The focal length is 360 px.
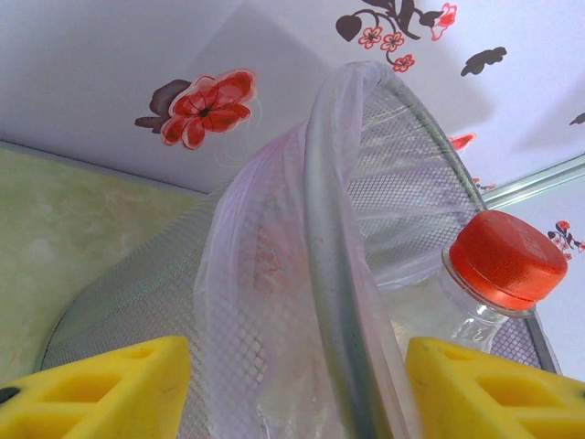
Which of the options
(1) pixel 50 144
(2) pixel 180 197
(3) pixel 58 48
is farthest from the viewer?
(2) pixel 180 197

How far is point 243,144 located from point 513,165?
48.7 centimetres

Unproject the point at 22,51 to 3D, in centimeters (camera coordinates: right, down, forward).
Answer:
(-18.5, -11.4, 24.3)

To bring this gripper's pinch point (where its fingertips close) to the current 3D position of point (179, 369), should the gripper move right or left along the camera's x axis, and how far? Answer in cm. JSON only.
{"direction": "left", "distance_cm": 2.9}

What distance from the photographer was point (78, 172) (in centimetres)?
33.6

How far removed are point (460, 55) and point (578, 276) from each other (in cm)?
51.3

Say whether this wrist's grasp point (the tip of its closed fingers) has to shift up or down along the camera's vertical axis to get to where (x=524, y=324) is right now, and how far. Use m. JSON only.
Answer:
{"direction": "down", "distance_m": 0.045}

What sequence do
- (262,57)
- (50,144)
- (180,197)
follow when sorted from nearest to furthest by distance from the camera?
(262,57) < (50,144) < (180,197)

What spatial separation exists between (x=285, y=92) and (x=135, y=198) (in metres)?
0.188

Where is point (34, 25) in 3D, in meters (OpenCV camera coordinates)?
(-0.166, -0.125, 0.229)

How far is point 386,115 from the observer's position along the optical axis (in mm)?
227

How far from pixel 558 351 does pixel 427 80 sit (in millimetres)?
563

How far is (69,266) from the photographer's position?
29.9cm

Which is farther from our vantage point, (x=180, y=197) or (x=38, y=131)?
(x=180, y=197)

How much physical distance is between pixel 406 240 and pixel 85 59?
0.276m

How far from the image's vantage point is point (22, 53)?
24.5cm

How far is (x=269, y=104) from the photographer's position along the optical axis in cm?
34.7

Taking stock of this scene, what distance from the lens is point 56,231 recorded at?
30.1 cm

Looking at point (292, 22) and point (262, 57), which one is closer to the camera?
point (292, 22)

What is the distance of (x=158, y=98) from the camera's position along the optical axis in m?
0.308

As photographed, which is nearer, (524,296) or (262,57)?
(524,296)

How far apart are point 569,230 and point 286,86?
61.0 centimetres

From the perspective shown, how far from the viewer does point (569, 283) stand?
62.9 centimetres

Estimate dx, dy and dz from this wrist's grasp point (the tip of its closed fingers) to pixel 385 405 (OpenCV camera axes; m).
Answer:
(0.019, 0.011, -0.017)

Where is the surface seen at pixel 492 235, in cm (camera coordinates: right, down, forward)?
(6.0, 0.5, 10.7)

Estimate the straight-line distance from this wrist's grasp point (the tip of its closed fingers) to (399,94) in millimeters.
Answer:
174

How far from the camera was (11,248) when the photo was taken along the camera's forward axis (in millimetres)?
273
